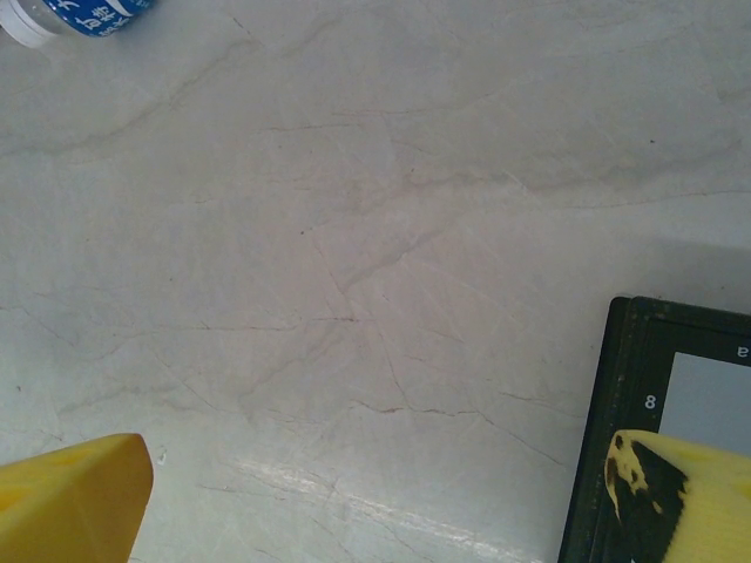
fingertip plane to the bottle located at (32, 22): 26.5 centimeters
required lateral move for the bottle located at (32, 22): left
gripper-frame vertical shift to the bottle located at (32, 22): up by 9.2 centimeters
